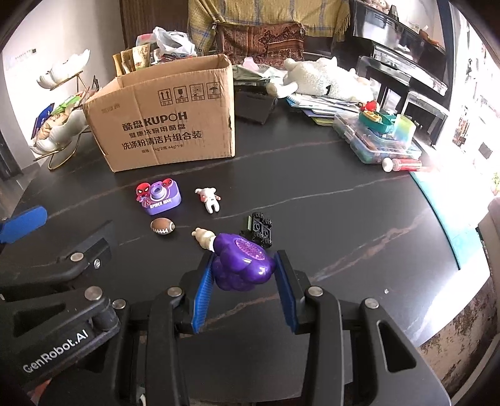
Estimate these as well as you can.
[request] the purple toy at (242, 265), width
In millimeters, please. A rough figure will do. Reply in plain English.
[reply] 35 millimeters or so.
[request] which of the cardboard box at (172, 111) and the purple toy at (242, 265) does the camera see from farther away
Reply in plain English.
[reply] The cardboard box is farther.
